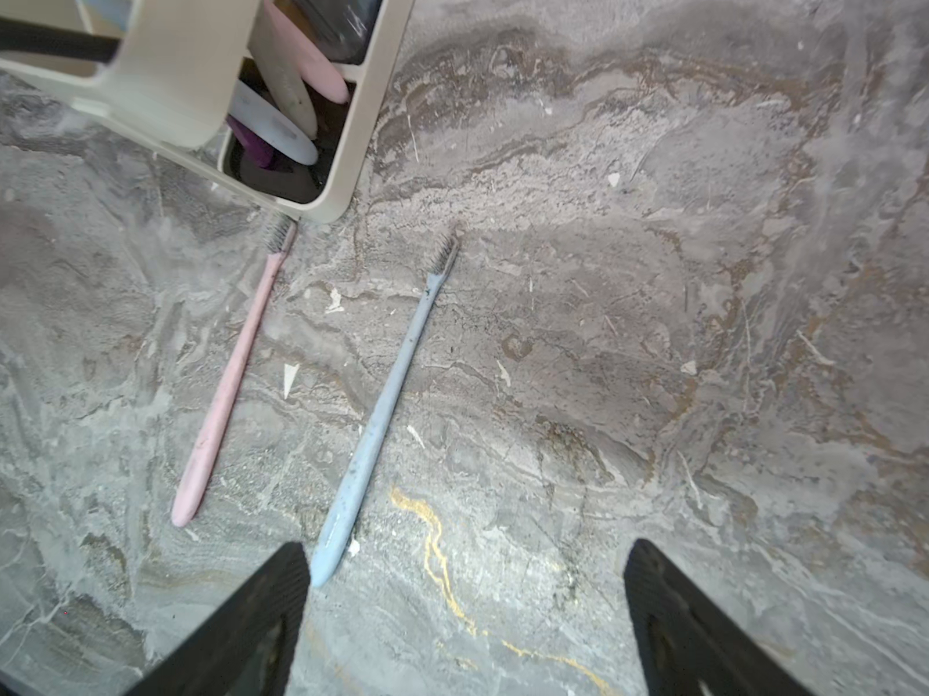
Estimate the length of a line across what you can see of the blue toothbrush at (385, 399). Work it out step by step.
True span ≈ 18.8 cm
Opposite edges: (315, 586), (448, 235)
Span in the image = √((448 − 315)² + (586 − 235)²) = 375 px
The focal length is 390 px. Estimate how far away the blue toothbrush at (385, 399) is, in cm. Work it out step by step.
Depth = focal length × true span / span in the image = 390 × 18.8 / 375 = 19.6 cm
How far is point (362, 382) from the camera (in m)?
0.215
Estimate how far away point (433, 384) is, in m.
0.203
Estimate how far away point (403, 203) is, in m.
0.214
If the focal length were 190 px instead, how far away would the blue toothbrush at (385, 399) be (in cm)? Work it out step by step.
Depth = focal length × true span / span in the image = 190 × 18.8 / 375 = 9.5 cm
